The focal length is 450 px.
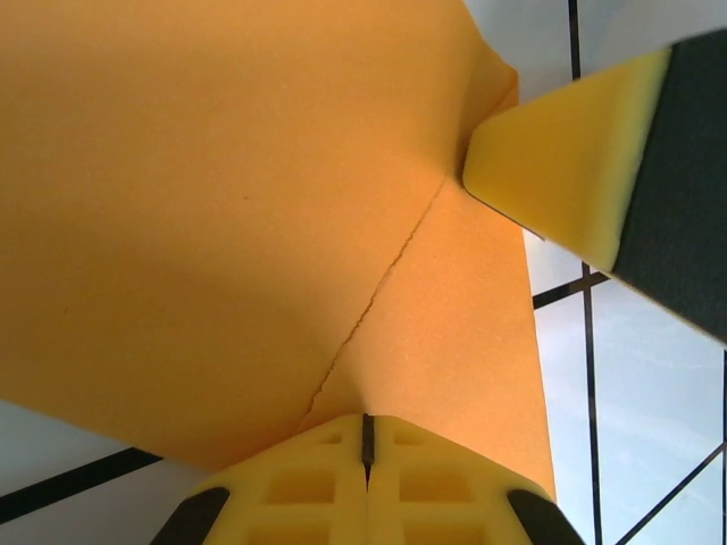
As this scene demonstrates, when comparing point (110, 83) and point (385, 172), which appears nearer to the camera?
point (110, 83)

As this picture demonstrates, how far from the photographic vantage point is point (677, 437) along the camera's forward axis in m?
0.178

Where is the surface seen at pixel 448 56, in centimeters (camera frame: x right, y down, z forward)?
(1.9, -4.8, 9.8)

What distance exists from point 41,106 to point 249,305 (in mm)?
42

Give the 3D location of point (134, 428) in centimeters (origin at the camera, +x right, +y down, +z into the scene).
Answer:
(-3.7, 2.5, 7.2)

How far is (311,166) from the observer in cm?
8.4

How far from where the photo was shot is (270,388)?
0.274ft

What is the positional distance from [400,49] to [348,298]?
52mm

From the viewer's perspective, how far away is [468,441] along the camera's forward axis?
0.113 meters

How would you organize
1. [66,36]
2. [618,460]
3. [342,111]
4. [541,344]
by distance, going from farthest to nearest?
[618,460] > [541,344] > [342,111] > [66,36]

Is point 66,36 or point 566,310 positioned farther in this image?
point 566,310

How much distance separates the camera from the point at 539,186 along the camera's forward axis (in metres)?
0.082

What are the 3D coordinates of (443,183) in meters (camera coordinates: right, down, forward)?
(0.018, -0.021, 0.101)

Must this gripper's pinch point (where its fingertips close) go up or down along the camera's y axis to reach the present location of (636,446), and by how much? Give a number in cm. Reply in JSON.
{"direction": "down", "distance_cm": 2.8}

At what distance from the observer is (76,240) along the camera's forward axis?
0.065m

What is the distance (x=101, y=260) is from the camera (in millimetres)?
67

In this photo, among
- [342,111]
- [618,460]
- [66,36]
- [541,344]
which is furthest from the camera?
[618,460]

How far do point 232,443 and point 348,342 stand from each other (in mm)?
29

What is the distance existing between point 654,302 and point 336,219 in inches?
2.22

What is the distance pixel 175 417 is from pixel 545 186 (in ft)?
0.249

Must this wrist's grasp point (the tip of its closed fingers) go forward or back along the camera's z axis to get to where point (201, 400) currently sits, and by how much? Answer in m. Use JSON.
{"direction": "back", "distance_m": 0.017}

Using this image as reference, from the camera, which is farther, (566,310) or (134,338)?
(566,310)

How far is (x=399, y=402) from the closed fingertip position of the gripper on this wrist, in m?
0.011

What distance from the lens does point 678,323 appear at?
0.556ft

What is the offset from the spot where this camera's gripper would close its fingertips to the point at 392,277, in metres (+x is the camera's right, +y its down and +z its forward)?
(0.005, -0.034, 0.002)

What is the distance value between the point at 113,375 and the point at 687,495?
0.226m

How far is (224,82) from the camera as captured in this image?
0.074m
